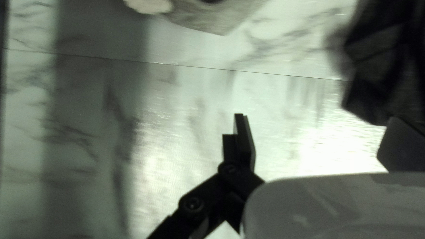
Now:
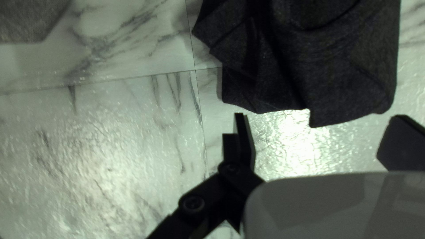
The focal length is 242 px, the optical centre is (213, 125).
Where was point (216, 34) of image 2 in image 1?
[366, 53]
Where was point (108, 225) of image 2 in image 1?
hidden
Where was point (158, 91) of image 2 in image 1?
[292, 89]
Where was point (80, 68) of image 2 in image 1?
[244, 59]
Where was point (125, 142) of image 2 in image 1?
[256, 123]
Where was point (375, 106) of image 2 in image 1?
out of view
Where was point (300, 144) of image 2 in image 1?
hidden
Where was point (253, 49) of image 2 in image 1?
[397, 69]
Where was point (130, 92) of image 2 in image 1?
[274, 84]
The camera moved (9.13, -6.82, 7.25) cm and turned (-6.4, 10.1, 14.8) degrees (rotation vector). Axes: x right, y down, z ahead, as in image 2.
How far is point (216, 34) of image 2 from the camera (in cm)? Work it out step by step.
Same point in image 1: (366, 53)
Lens distortion: small
Corrected for the turn = (366, 53) rotated by (6.4, -10.1, -14.8) degrees = (293, -1)
Parallax in x = 293 - 216 = 77 px
Pixels from centre = 293 - 213 = 80 px
Depth = (focal length · move right - pixels from centre · move ahead) / parallax = (242 · 9.13 - 80 · 7.25) / 77 = (2209.46 - 580) / 77 = 1629.46 / 77 = 21.2 cm
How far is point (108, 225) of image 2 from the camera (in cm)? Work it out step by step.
Same point in image 1: hidden, so can't triangulate
Depth ≈ 27.9 cm
